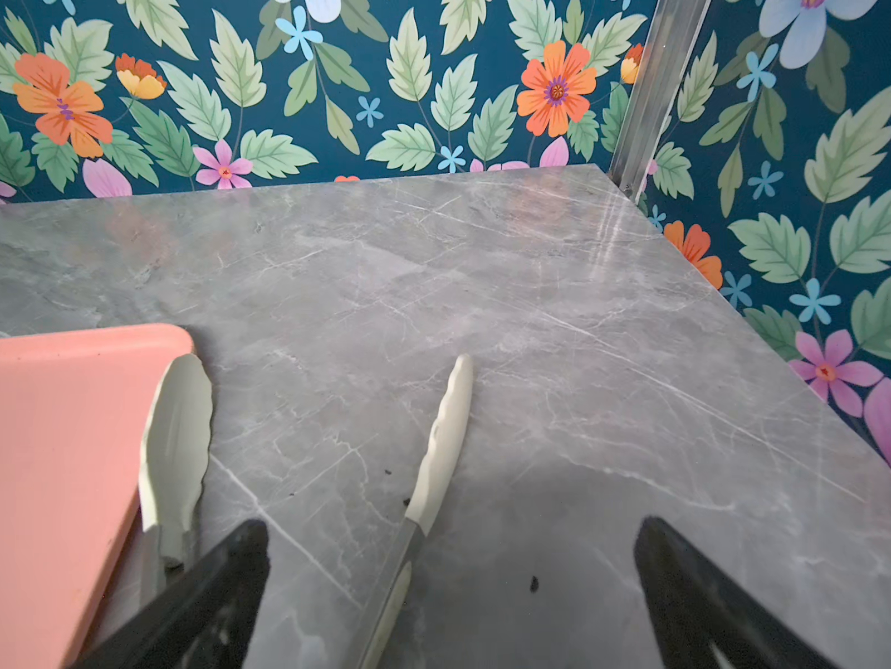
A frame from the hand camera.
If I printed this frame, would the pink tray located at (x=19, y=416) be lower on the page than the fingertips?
No
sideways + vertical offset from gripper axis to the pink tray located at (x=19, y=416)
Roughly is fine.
24 centimetres left, then 5 centimetres down
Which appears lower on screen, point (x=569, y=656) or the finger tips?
Point (x=569, y=656)
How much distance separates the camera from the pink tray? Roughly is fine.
Approx. 21 centimetres
